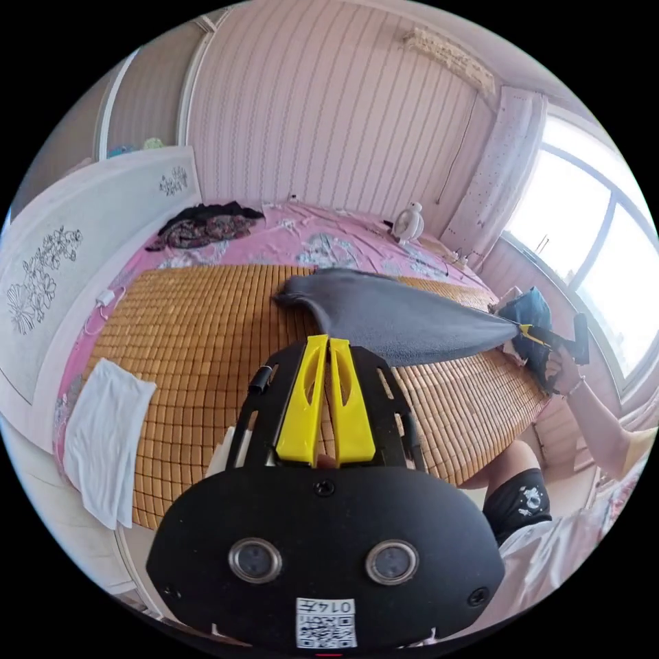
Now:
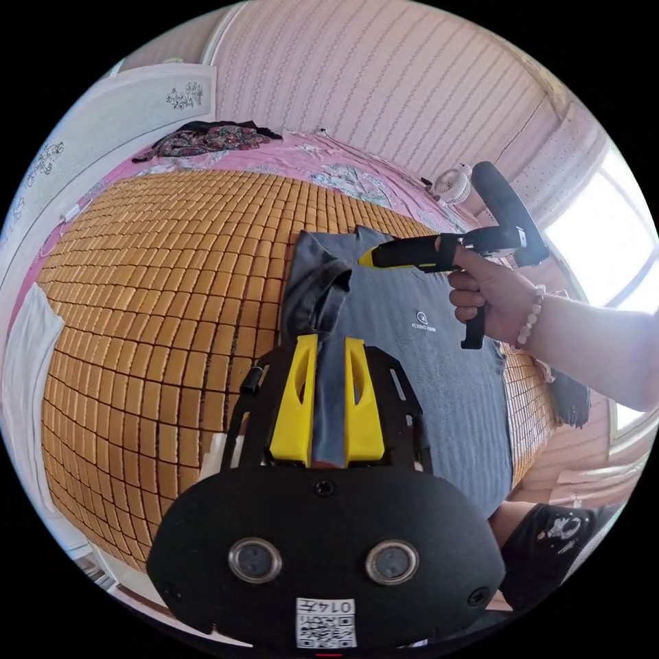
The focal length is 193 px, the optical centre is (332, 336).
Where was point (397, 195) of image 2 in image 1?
[363, 253]
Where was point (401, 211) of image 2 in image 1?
[367, 268]
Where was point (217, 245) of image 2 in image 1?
[254, 330]
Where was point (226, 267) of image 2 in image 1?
[264, 343]
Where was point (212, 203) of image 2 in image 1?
[238, 298]
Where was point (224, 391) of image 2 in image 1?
hidden
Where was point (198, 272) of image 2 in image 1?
[249, 348]
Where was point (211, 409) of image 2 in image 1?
hidden
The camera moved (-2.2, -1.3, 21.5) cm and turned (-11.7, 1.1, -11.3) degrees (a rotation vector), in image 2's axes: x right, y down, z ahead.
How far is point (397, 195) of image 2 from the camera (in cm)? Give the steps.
Match in image 1: (363, 253)
Lens distortion: too large to triangulate
Estimated depth ≈ 63.2 cm
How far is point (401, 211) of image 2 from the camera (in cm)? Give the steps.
Match in image 1: (367, 268)
Lens distortion: too large to triangulate
Estimated depth ≈ 55.3 cm
